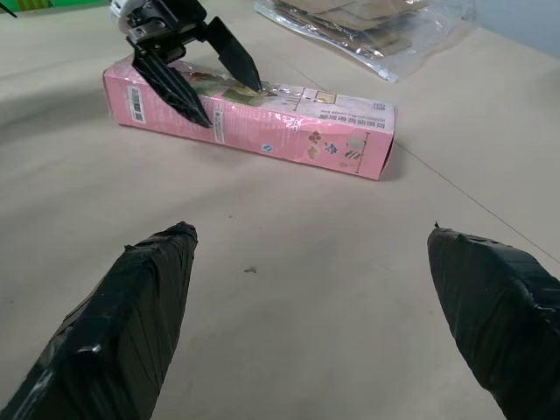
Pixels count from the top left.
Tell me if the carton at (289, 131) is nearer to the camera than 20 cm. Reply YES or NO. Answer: NO.
